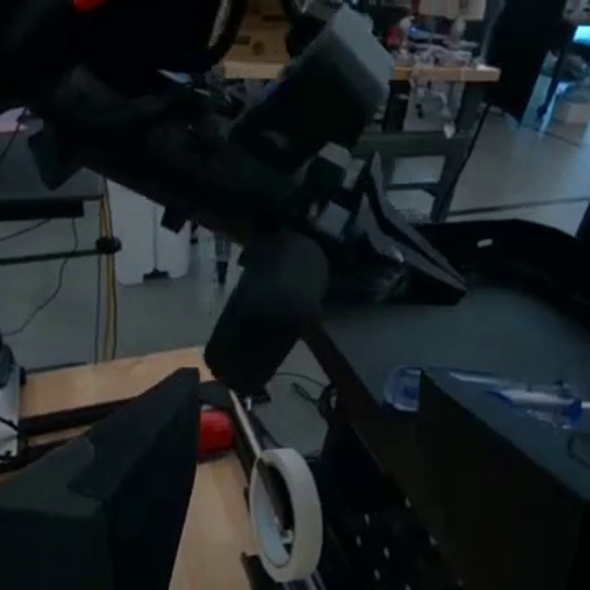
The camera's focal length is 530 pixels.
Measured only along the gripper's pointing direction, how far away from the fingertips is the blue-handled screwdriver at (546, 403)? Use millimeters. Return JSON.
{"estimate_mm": 141}
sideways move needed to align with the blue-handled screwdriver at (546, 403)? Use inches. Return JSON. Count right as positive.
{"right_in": 5.5}
